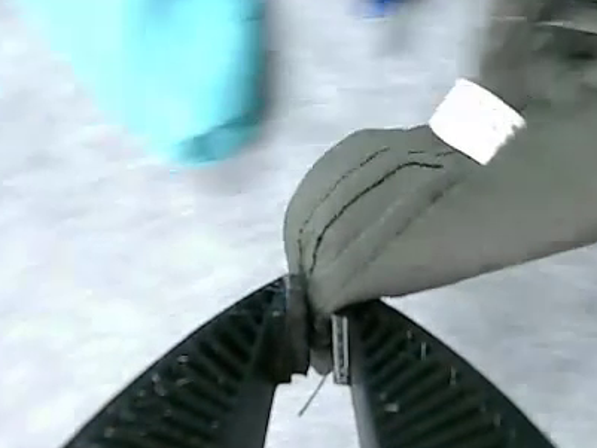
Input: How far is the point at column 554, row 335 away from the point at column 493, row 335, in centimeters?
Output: 2.3 cm
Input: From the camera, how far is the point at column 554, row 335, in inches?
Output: 10.2 in
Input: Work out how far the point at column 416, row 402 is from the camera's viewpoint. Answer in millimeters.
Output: 97 mm
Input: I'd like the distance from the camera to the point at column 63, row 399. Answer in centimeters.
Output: 31.7 cm
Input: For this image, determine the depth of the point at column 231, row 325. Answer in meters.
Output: 0.119 m
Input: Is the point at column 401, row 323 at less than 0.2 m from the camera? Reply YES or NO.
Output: YES
